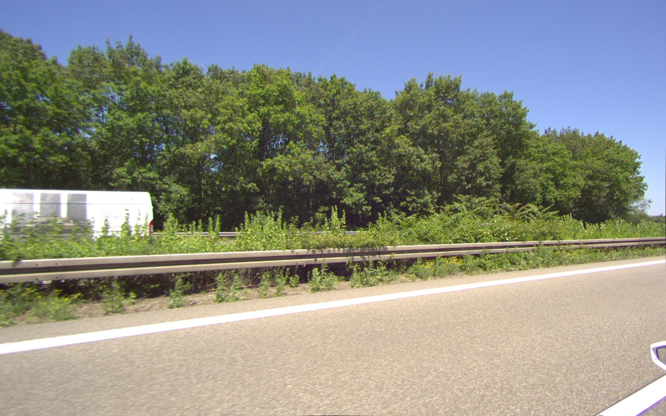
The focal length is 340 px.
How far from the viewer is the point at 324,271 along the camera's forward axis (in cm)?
740

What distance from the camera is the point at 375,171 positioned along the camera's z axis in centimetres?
3828

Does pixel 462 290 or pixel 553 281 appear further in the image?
pixel 553 281

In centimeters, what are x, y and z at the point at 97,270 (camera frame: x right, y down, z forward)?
(-361, 88, 518)

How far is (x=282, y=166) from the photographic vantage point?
32.5m

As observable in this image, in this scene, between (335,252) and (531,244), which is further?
(531,244)

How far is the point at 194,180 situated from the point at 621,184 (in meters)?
66.3

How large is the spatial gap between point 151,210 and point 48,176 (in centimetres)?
2747

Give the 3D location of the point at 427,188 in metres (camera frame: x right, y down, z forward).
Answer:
(11.57, -2.61, 42.78)

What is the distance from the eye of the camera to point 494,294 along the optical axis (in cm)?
628

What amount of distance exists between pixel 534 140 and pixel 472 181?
18.4 meters

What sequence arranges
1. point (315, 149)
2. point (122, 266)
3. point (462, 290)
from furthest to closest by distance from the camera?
point (315, 149)
point (462, 290)
point (122, 266)

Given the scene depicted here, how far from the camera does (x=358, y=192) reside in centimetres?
3834

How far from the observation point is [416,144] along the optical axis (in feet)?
148

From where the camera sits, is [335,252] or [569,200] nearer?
[335,252]

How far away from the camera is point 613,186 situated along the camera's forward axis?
60.0 m

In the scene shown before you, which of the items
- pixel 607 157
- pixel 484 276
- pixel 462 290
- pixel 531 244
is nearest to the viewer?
pixel 462 290

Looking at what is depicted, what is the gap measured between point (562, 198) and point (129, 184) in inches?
2291

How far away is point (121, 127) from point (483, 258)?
36.4 meters

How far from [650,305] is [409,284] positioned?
3966 mm

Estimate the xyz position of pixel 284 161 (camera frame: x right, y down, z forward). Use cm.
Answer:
(-489, -456, 3273)

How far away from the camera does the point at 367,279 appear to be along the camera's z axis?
7.18 m

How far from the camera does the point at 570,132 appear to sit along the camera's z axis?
188ft
